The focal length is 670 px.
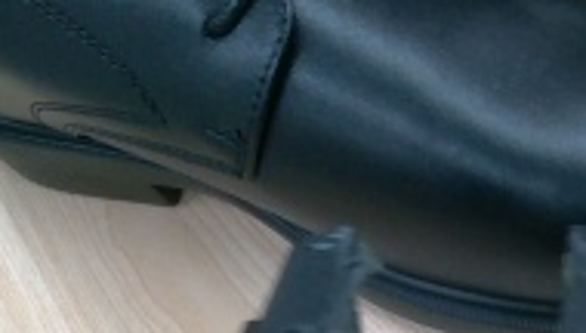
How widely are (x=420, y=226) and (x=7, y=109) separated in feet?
0.439

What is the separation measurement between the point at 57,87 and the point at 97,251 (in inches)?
2.85

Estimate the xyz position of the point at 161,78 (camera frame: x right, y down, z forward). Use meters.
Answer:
(-0.028, -0.019, 0.161)

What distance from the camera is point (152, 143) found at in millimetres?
175

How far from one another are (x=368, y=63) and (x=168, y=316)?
0.375ft

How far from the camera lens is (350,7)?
0.145m

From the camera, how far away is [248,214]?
0.715 ft

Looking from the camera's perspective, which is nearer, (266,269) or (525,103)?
(525,103)

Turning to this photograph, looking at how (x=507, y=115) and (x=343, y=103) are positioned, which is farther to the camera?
(x=343, y=103)

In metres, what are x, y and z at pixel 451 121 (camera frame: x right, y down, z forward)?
(0.027, -0.008, 0.113)

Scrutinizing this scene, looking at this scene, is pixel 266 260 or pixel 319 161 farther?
pixel 266 260

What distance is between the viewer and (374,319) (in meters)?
0.180

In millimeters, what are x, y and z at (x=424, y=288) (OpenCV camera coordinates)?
(31, 29, 153)

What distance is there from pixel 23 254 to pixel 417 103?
17.7 centimetres

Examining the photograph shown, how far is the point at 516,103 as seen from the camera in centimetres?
10.8

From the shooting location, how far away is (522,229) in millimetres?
111

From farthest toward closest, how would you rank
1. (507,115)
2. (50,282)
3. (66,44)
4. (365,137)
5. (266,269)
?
1. (50,282)
2. (266,269)
3. (66,44)
4. (365,137)
5. (507,115)

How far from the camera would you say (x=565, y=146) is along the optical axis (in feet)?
0.336

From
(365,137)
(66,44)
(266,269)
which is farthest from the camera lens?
(266,269)

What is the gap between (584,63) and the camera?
112 mm

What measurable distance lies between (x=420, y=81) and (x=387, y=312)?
0.083m

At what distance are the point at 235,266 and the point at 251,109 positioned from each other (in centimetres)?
7.3

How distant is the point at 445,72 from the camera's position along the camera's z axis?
11.6 centimetres
